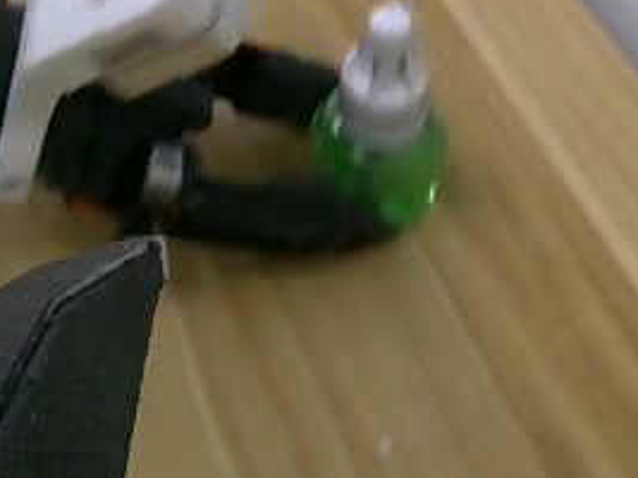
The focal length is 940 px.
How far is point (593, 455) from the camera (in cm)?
25.9
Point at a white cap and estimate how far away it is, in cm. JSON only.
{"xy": [381, 94], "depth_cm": 28.6}
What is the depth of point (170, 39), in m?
0.217
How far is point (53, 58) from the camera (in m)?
0.223
